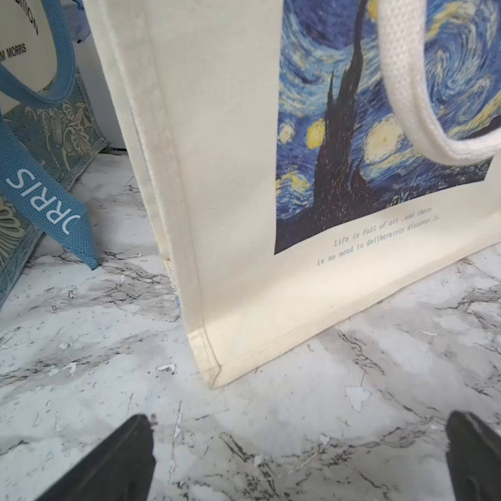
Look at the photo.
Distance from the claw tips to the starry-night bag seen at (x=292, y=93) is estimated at 12 cm.
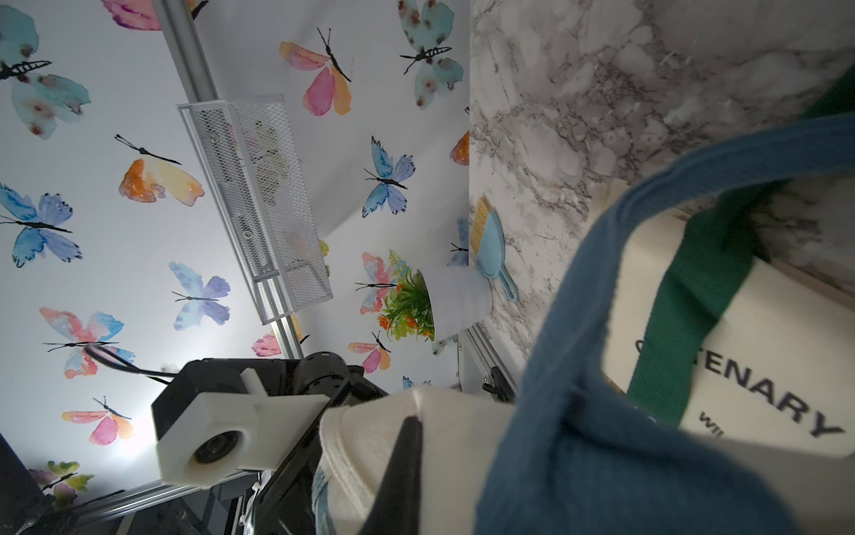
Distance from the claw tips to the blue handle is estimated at 38 cm.
